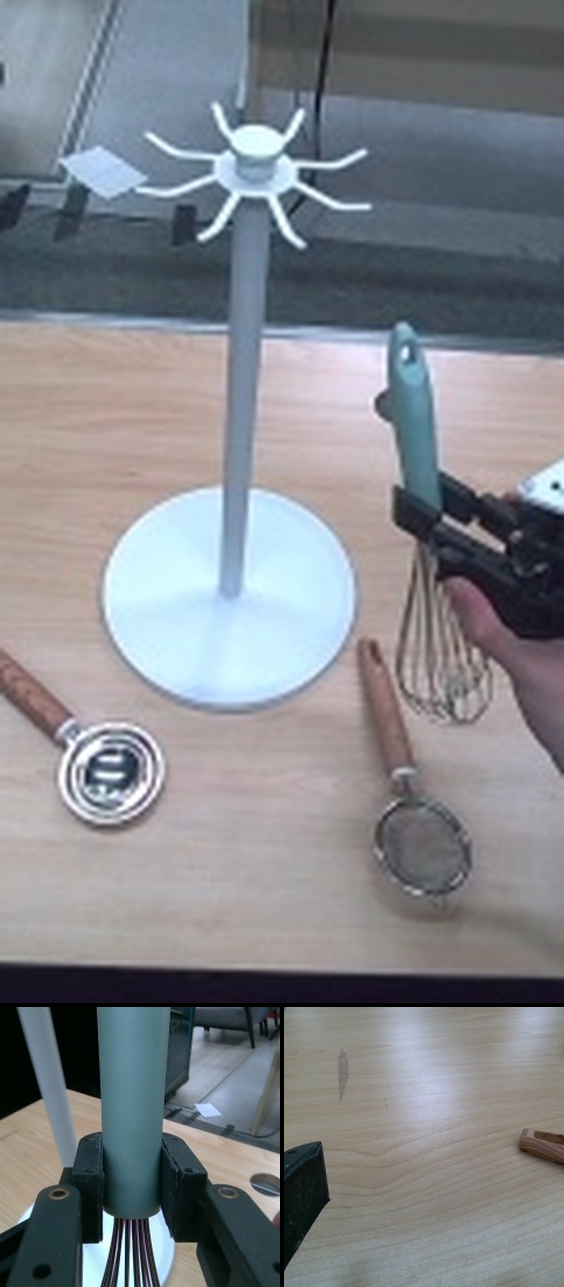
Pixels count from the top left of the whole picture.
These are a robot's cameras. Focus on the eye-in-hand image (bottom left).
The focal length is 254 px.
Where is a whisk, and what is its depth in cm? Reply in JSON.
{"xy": [133, 1112], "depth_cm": 8.5}
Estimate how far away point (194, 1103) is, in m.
1.896
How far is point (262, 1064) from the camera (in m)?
2.340
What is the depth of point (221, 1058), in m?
2.557
